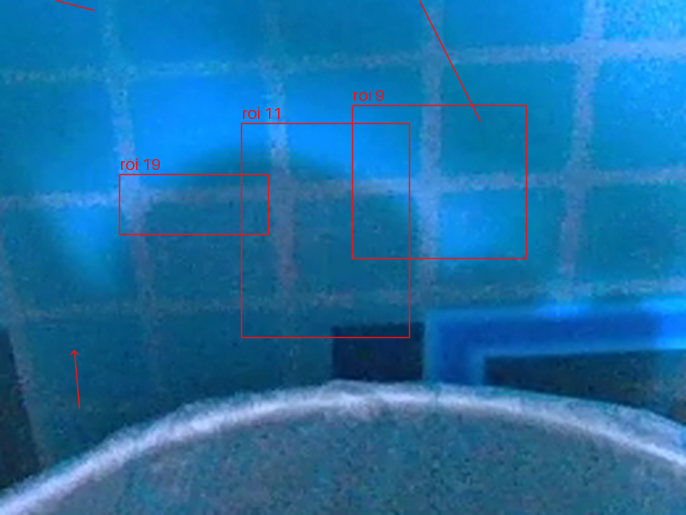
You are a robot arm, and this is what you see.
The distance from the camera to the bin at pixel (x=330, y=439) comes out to 270 mm.
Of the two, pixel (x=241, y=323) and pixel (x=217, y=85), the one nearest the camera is pixel (x=217, y=85).
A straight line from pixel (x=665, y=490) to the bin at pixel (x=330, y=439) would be 82 mm long.
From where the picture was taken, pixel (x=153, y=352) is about 288 mm away.
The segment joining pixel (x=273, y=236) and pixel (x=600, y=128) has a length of 87 mm.
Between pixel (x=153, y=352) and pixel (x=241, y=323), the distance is 26 mm.
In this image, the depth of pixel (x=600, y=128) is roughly 253 mm.
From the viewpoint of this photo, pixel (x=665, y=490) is 253 mm away.
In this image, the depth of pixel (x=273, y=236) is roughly 267 mm.
